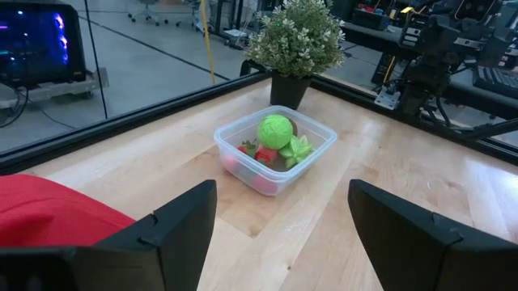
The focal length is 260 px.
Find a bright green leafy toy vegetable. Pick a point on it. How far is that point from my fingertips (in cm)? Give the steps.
Where the fingertips would meet: pixel (285, 194), depth ≈ 11.0 cm
Bright green leafy toy vegetable: pixel (297, 149), depth ≈ 36.2 cm
Ahead = object depth - fingertip depth = 36.2 - 11.0 = 25.2 cm
Right of the fingertips ≈ 4.0 cm
Down from the fingertips ≈ -1.7 cm
Distance = √(ahead² + right² + down²) = √(25.2² + 4.0² + (-1.7)²) = 25.6 cm
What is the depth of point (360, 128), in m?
0.565
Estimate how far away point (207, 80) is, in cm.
274.4
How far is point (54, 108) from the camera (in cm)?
173.8
